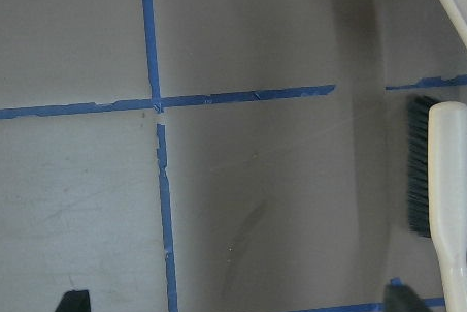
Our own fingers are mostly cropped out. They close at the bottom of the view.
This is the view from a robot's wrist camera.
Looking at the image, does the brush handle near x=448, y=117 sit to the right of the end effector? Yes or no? Yes
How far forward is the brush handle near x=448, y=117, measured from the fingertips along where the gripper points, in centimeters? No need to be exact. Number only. 30
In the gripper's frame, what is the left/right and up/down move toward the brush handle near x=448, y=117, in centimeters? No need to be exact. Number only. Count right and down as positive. [22, -4]
